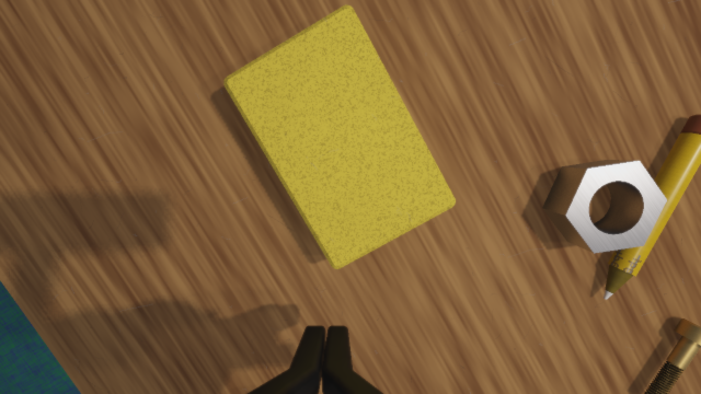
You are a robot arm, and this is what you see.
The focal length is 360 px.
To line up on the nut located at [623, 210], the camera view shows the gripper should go up.
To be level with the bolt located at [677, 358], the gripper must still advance 3.3 cm.
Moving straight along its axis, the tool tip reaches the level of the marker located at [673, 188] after 3.1 cm.
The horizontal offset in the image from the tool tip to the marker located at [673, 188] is 15.9 cm to the right.
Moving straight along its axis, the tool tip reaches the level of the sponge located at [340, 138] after 1.9 cm.
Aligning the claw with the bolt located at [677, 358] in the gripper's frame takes 17.3 cm to the right and 2.9 cm down.
